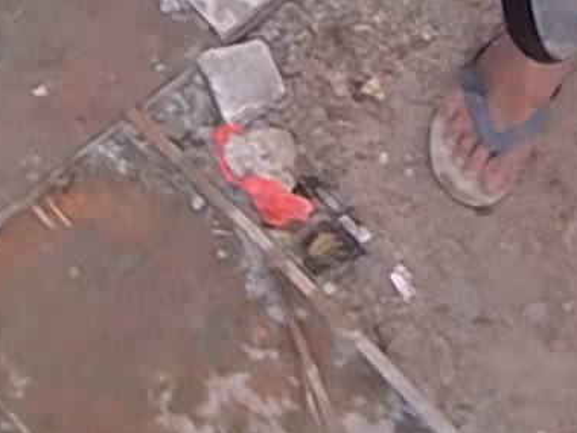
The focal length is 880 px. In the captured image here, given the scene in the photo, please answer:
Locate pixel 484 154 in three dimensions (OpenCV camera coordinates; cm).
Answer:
(20.7, -6.5, 90.9)

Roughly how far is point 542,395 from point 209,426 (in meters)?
0.333

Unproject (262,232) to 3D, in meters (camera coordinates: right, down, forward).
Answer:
(-0.023, 0.015, 0.904)

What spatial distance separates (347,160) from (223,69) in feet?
0.540

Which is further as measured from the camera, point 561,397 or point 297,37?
point 297,37

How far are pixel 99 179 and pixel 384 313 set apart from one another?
1.083ft

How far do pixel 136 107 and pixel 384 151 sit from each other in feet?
0.879

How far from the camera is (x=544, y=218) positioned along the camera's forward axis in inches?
35.87

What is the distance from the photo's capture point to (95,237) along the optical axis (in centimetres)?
96.7

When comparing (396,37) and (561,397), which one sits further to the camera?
(396,37)

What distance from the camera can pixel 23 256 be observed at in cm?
97.0

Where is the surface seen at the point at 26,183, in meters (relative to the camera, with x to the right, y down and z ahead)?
(-0.261, -0.035, 0.966)

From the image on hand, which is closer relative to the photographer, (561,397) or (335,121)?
(561,397)

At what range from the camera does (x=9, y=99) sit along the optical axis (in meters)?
0.990

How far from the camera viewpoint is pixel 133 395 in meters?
0.926

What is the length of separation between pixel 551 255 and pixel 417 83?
0.795ft

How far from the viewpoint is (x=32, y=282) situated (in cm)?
96.2

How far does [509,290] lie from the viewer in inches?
35.99

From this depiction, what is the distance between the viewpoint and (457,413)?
876 millimetres

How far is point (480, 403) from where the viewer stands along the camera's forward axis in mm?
883

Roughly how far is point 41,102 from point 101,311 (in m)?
0.230
